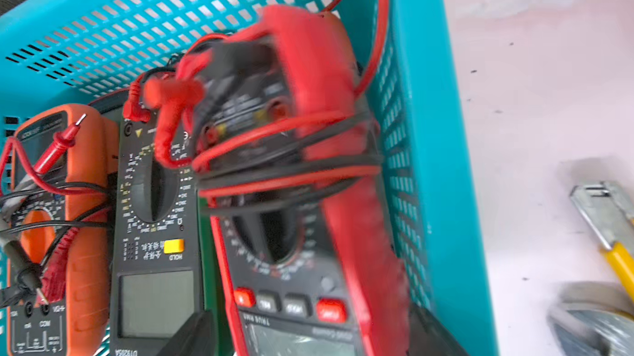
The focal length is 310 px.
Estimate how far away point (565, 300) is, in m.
0.168
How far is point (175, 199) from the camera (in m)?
0.192
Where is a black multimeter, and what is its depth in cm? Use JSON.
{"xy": [166, 285], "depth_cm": 18.5}
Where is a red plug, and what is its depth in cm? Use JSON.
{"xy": [63, 139], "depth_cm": 21.1}
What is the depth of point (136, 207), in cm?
20.4
